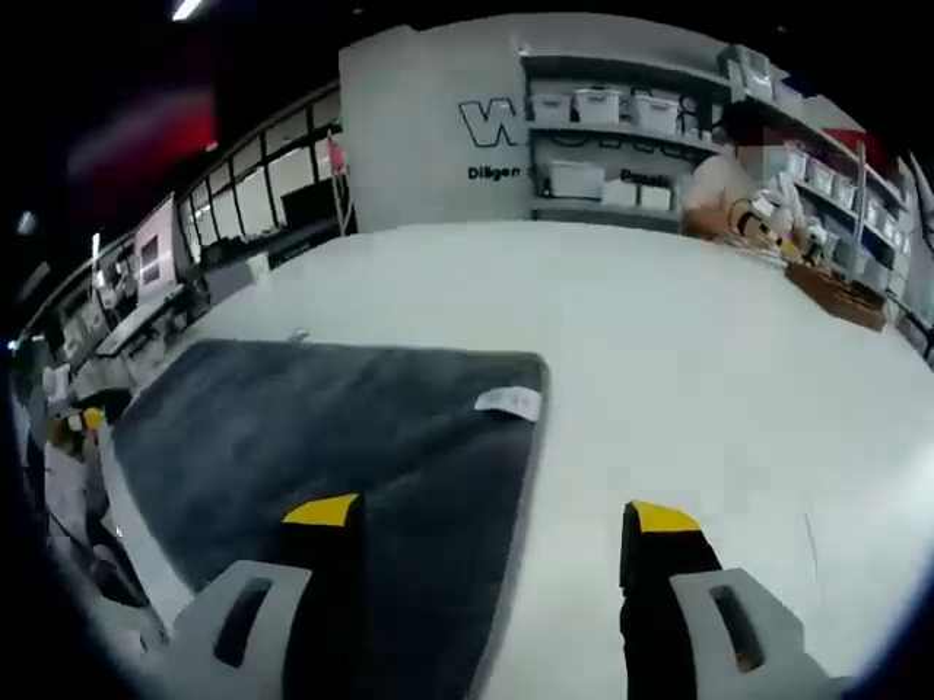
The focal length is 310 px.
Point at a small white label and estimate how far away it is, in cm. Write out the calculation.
Position in the image: (520, 401)
Edges: (482, 395), (540, 407)
Size in pixels = √((540 − 482)² + (407 − 395)²) = 59 px
Physical size ≈ 5.0 cm
Depth = focal length × physical size ÷ size in pixels = 310 × 5.0 ÷ 59 = 26.3 cm
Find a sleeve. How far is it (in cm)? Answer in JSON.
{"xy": [705, 185], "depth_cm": 86.7}
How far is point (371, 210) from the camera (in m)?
2.993
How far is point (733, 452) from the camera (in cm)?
17.8
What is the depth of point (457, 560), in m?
0.148
